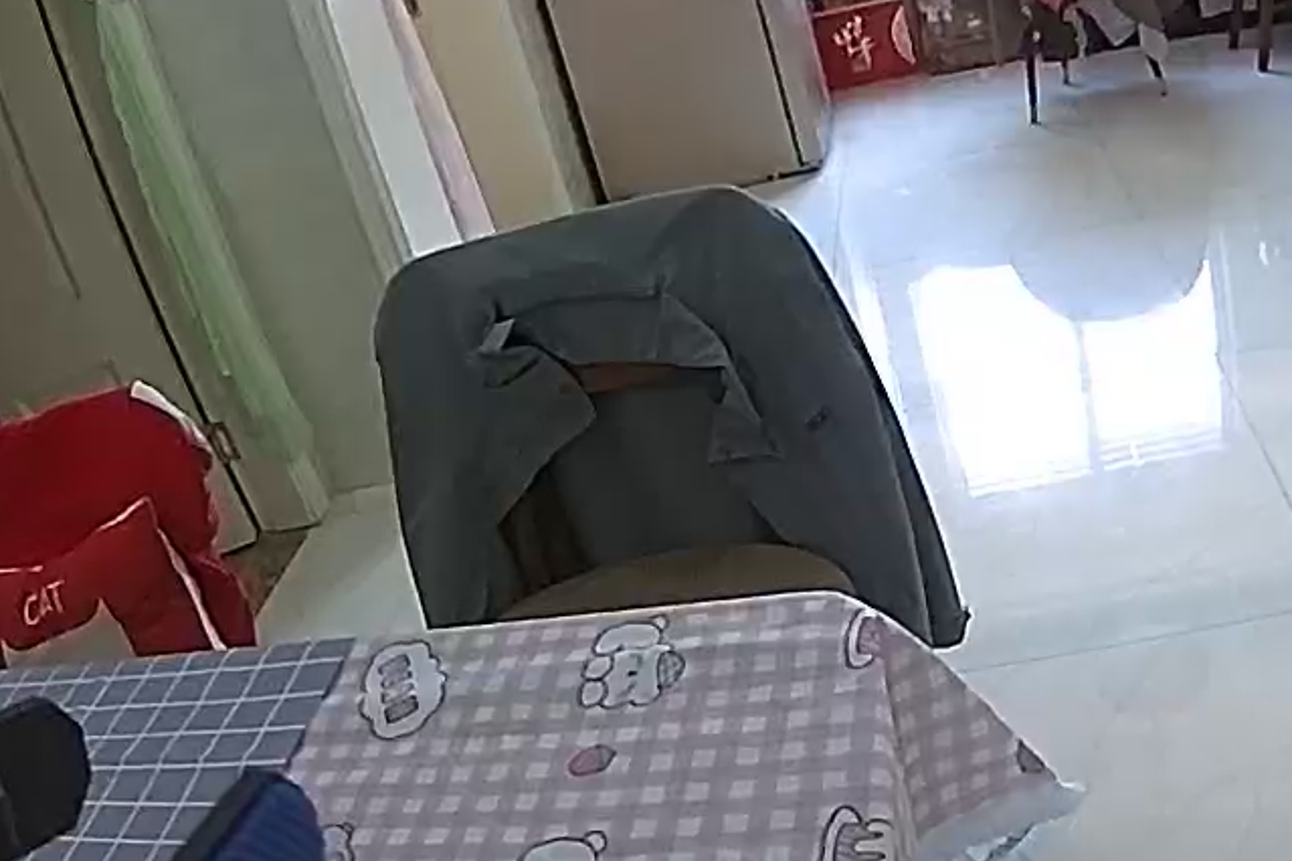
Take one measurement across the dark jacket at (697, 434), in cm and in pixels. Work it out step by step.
Physical size ≈ 55.3 cm
Edges: (396, 479), (892, 406)
Apparent size = sqrt((892 - 396)^2 + (479 - 406)^2) = 501 px
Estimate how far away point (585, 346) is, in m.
1.30
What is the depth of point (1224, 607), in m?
1.72
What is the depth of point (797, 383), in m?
1.27
